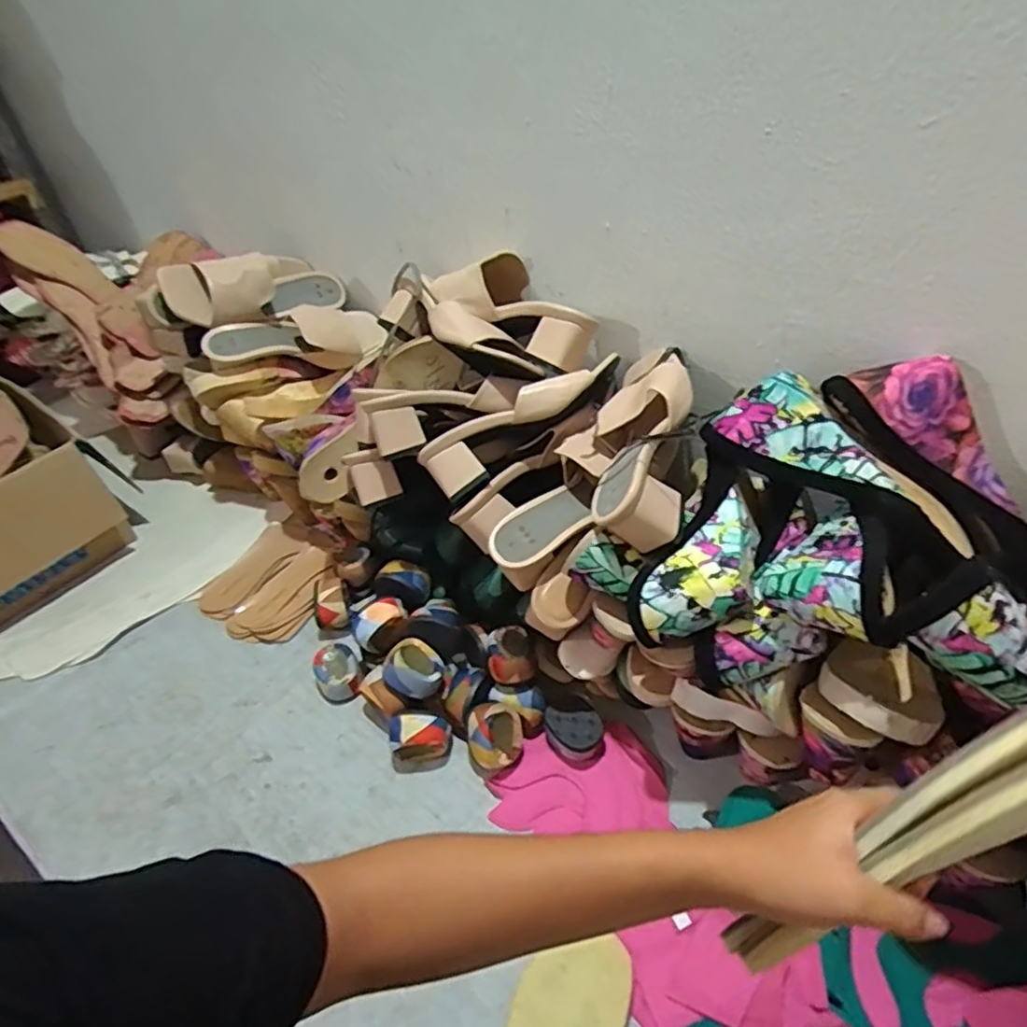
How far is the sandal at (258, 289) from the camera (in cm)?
88.0
